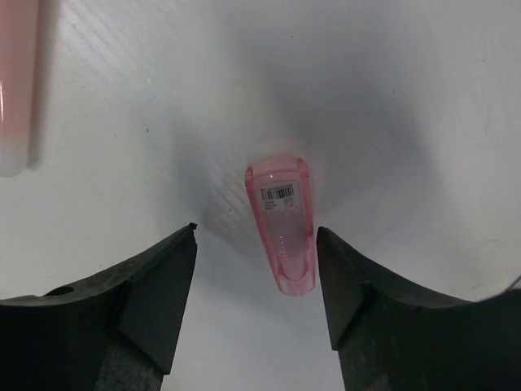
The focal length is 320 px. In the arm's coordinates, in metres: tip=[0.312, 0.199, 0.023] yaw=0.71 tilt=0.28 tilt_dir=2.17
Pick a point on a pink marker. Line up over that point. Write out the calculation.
Pink marker: pixel (278, 181)
Going straight down, the gripper lands at: (255, 231)
Offset right in the picture ≈ 0.009 m
Offset up in the picture ≈ 0.030 m
Picture right, in the arm's axes = (cos(yaw), sin(yaw)) = (cos(0.71), sin(0.71)) = (0.758, 0.652)
Picture up, in the arm's axes = (-sin(yaw), cos(yaw)) = (-0.652, 0.758)
Move = offset right × picture right + offset up × picture up = 0.009 × (0.758, 0.652) + 0.030 × (-0.652, 0.758) = (-0.013, 0.029) m
Goal = tip + move = (0.312, 0.199) + (-0.013, 0.029) = (0.299, 0.228) m
Length of the move = √((-0.013)² + 0.029²) = 0.032 m
Already lined up (within 0.02 m)? 0.032 ≥ 0.02, so no
